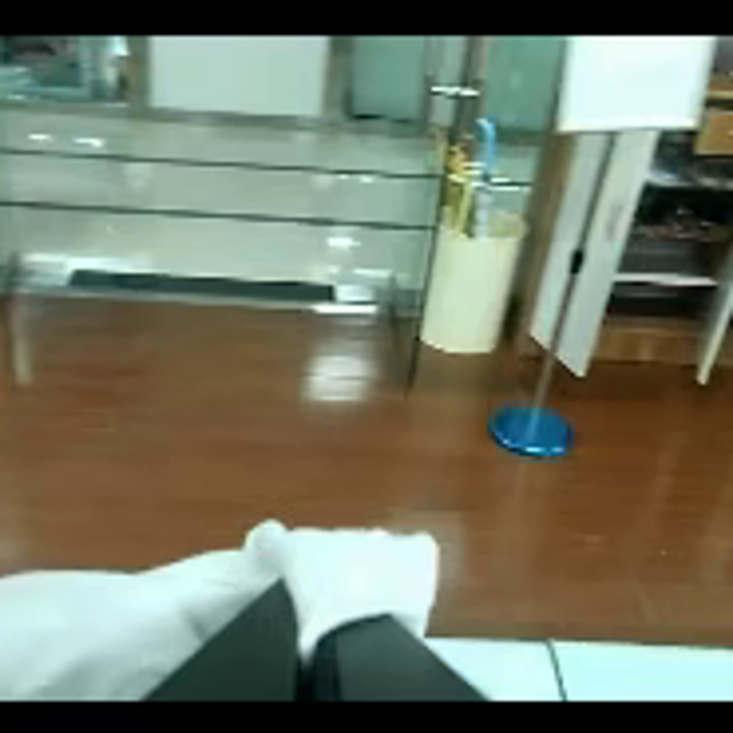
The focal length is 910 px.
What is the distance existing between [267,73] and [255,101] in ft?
0.328

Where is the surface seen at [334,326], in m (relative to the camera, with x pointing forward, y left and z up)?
(3.172, 0.111, 0.137)

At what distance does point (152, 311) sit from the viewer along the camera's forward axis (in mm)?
3125

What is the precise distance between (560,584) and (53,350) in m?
1.685

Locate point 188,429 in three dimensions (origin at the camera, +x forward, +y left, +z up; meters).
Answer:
(2.525, 0.502, -0.178)

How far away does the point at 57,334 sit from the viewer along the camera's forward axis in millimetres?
2899

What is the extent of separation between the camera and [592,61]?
2.021 meters

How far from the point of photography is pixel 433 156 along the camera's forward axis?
3222 mm

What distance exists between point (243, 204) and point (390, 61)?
0.696 metres

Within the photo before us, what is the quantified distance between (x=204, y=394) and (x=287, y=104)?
3.655ft

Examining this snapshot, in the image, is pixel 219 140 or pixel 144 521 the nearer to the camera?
pixel 144 521

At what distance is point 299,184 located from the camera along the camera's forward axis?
10.682 ft

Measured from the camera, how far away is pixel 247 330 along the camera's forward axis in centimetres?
306.8

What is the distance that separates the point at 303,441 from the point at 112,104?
4.603ft

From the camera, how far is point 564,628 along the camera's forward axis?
2014 mm

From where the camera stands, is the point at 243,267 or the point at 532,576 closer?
the point at 532,576

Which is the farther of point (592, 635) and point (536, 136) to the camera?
point (536, 136)

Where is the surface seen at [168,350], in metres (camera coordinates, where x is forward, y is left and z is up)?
(2.895, 0.638, 0.052)

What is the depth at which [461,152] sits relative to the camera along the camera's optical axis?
3.146 m

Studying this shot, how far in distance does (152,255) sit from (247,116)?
2.047ft

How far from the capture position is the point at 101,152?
10.334 ft
